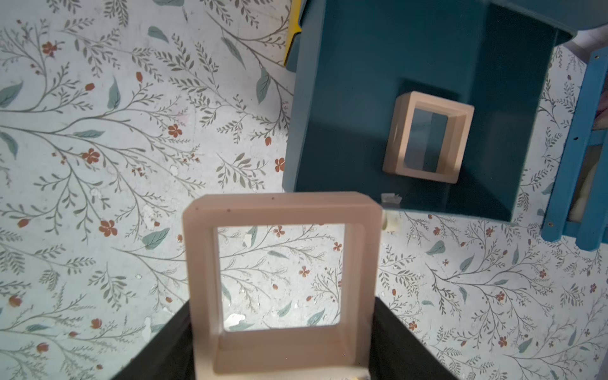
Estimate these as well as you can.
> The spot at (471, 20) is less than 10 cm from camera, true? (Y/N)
N
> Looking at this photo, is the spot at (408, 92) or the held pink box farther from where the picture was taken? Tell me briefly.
The more distant is the spot at (408, 92).
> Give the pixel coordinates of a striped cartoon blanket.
I'd need a view that shows the striped cartoon blanket, and this one doesn't.
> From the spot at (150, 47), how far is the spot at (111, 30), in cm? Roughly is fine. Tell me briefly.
Around 4 cm, point to point.
